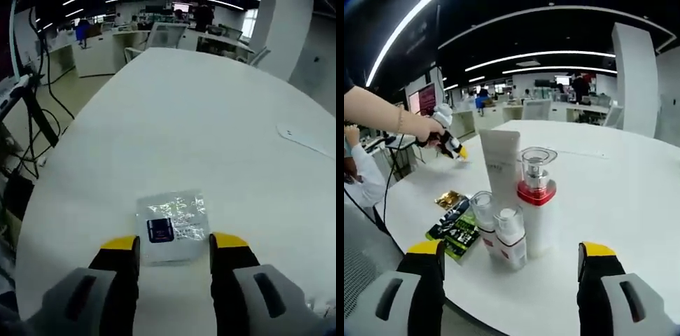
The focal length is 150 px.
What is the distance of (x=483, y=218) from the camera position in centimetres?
16.1

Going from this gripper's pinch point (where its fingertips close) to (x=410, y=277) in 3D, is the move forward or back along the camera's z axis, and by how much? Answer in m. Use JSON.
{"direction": "back", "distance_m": 0.077}

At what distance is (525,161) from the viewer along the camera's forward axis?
146 millimetres

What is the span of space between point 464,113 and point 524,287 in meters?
4.024

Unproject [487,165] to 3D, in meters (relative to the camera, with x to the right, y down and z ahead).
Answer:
(-0.031, -0.003, 0.188)

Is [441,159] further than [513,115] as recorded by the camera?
No

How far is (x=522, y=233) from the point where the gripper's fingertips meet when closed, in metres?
0.030

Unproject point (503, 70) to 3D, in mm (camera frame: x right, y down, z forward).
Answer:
(-283, -3817, 4839)

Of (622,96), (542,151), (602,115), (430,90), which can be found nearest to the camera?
(542,151)

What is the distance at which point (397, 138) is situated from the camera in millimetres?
709

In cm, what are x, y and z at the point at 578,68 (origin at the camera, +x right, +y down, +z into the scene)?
(251.2, -379.8, 423.5)

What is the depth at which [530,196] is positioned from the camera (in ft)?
0.494

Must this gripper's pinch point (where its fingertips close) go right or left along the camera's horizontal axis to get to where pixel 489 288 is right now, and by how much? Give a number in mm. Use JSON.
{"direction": "left", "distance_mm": 39}

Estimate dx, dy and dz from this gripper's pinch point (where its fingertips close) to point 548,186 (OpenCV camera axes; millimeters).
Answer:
(31, -42, 28)

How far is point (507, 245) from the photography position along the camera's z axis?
0.148m

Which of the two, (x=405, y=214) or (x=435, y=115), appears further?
(x=435, y=115)

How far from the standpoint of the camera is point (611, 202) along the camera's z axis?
0.288 metres

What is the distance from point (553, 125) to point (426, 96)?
835mm

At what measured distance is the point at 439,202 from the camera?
13.85 inches

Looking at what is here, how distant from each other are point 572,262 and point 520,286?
89 millimetres

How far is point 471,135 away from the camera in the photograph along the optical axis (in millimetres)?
3779

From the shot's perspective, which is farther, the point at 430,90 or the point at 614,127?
the point at 614,127

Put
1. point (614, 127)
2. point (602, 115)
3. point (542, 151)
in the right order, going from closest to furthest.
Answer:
point (542, 151), point (614, 127), point (602, 115)

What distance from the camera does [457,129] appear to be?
372.7 cm

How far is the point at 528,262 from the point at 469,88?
6.038 meters

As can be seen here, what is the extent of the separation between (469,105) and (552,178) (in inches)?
130.48

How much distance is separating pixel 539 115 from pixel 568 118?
2.675ft
